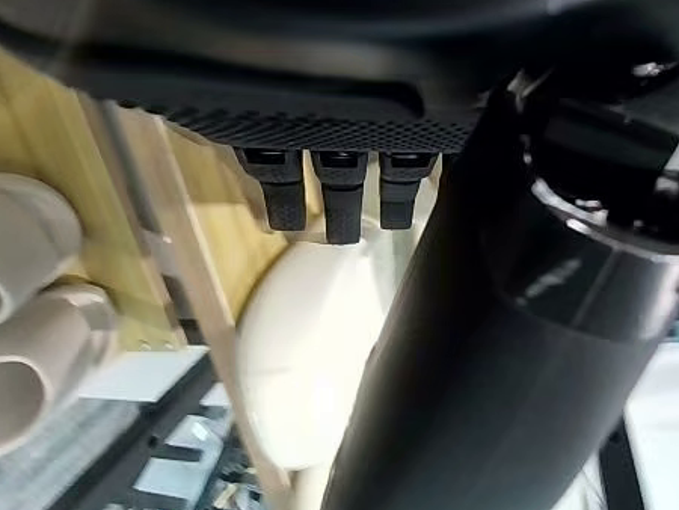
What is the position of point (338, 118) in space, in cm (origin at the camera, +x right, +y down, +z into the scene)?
(0.0, -2.2, 7.2)

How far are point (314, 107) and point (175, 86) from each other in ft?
0.060

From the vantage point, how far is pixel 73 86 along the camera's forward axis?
64 millimetres

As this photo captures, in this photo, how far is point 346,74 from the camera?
5.6 centimetres

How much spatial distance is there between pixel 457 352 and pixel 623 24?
4.4 cm

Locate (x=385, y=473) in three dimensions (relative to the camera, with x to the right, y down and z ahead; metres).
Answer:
(0.008, 0.037, 0.079)

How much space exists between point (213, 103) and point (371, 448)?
0.061m

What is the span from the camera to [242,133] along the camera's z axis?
8.5cm

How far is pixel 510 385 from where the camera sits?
2.39 inches

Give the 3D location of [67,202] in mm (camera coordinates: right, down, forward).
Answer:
(-194, -38, 353)

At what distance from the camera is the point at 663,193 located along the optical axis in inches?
2.23

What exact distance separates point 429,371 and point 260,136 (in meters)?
0.052

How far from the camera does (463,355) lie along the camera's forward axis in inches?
2.43

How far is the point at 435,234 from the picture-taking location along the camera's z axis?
0.065 m

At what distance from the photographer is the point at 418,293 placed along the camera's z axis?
0.067 metres

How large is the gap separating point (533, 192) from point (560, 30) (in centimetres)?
1.8

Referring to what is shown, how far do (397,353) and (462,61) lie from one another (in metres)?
0.044

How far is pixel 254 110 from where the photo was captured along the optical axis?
6.8 cm
